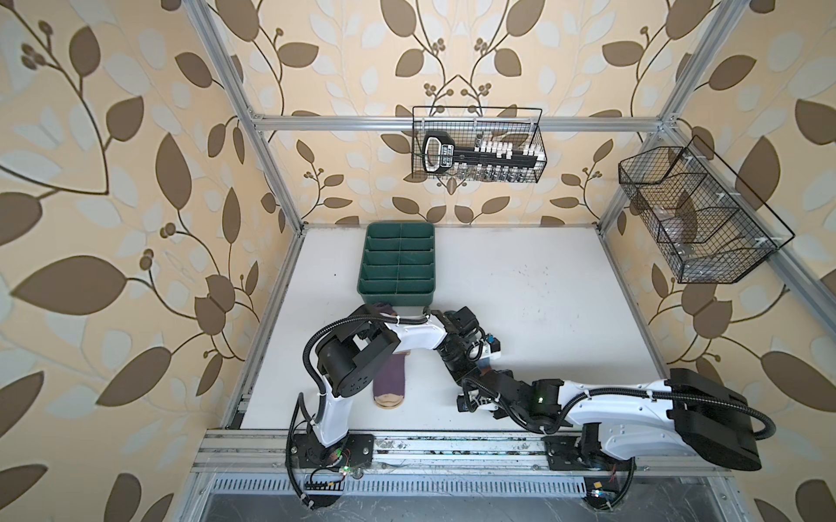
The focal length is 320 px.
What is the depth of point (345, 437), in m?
0.66
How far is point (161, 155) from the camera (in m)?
0.64
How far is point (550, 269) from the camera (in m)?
1.10
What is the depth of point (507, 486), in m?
0.71
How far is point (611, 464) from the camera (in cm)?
63.9
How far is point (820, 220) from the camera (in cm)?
56.4
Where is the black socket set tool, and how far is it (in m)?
(440, 154), 0.852 m
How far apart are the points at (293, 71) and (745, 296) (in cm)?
121.4
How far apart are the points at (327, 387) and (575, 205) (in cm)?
105.0
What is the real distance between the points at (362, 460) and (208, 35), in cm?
106.0
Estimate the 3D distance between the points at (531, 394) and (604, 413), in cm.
15.3
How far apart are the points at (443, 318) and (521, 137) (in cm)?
60.1
